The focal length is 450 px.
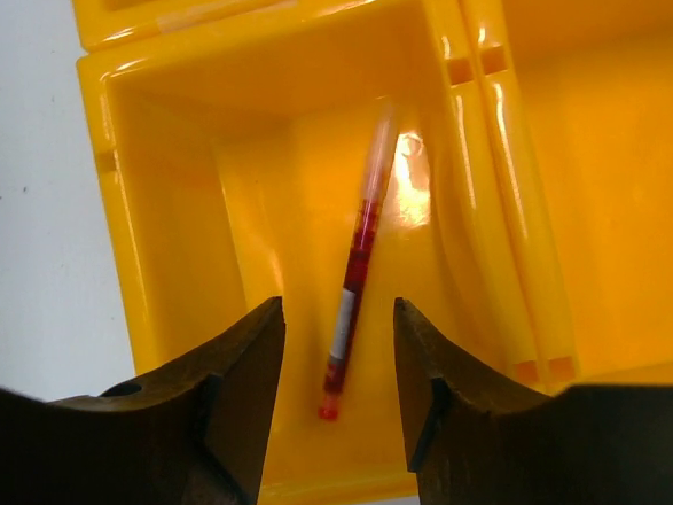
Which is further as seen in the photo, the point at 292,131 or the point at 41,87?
the point at 41,87

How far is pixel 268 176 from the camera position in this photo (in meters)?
0.209

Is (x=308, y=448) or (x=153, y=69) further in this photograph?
(x=308, y=448)

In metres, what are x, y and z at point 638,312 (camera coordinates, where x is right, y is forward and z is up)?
(0.128, 0.185, -0.026)

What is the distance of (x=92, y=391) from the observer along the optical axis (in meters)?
0.228

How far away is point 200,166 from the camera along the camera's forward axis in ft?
0.641

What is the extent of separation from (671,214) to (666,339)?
5.3 cm

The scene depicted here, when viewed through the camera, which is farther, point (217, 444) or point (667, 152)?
point (667, 152)

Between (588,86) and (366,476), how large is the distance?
182 mm

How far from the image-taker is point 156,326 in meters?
0.143

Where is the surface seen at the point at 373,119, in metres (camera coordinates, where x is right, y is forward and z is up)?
(0.016, 0.199, 0.059)

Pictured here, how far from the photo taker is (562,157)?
0.619ft

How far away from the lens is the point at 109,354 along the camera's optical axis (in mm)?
226

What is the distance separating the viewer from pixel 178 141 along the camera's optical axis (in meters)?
0.178

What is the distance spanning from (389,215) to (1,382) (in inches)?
8.46

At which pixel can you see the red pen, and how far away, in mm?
(355, 279), 197 mm

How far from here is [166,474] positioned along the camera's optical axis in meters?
0.062

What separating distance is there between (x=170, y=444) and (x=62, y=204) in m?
0.208
